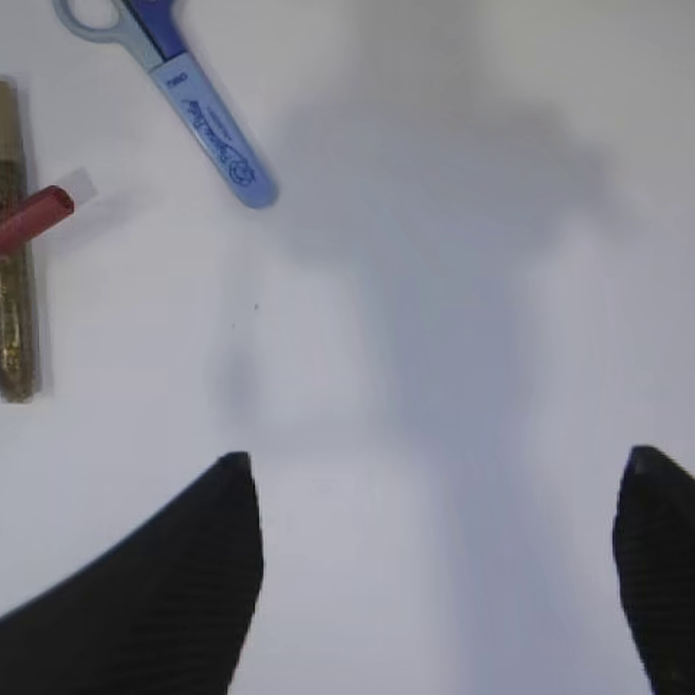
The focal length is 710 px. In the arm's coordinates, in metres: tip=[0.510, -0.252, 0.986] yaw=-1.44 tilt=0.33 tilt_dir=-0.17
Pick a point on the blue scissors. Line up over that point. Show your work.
Blue scissors: pixel (194, 102)
Going straight down, the gripper lands at: (383, 327)
Offset right in the picture ≈ -0.076 m
Offset up in the picture ≈ 0.095 m
Picture right, in the arm's axes = (cos(yaw), sin(yaw)) = (cos(-1.44), sin(-1.44)) = (0.130, -0.991)
Picture up, in the arm's axes = (-sin(yaw), cos(yaw)) = (0.991, 0.130)
Move = offset right * picture right + offset up * picture up = -0.076 * (0.130, -0.991) + 0.095 * (0.991, 0.130) = (0.084, 0.088) m
Target = tip + move = (0.510, -0.252) + (0.084, 0.088) = (0.594, -0.164) m
Distance to move = sqrt(0.084^2 + 0.088^2) = 0.122 m
Lined up to begin with (within 0.02 m)? 0.122 >= 0.02, so no
